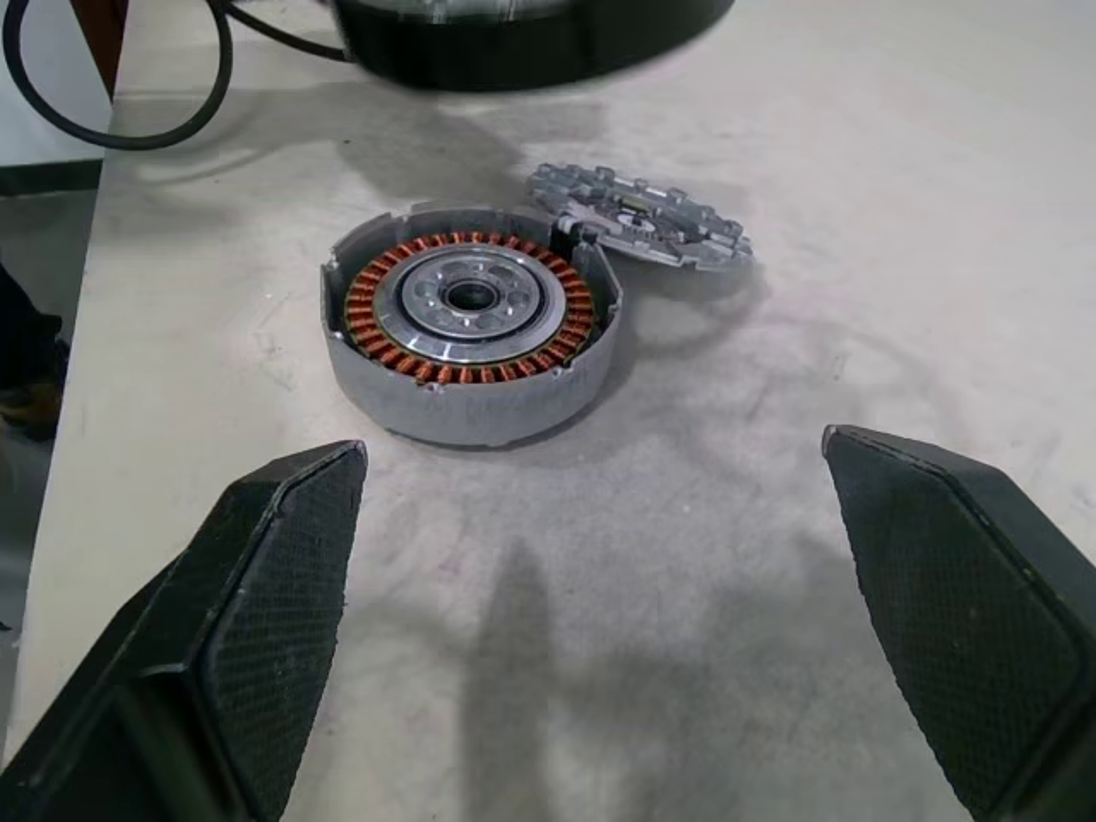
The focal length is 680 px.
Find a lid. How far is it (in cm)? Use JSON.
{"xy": [653, 223], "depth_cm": 27.4}
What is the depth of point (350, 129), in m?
0.343
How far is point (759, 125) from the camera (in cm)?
35.8
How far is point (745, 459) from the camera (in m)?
0.201
